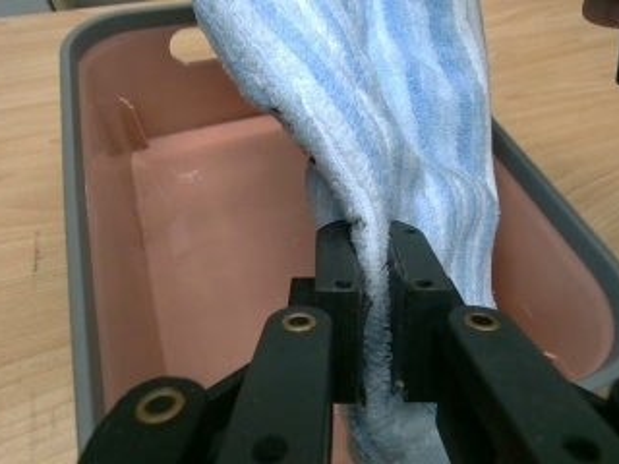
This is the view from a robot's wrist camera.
Taking depth into account, point <550, 41> and point <521, 109> are 0.13 m apart.
Point <600, 62> and point <376, 140> differ in depth, and the closer of them is point <376, 140>.
Comparing point <432, 366> and point <550, 41>, the smaller distance from the camera belongs to point <432, 366>.
Comparing point <74, 327> with point <521, 109>, the object at greater depth is point <521, 109>.
The camera is separated from point <438, 333> by 0.08 m.
Measured point to point, point <376, 140> and point <600, 62> are 0.43 m apart.
The distance separating point <74, 327> and point <438, 333> is roughly 0.11 m.
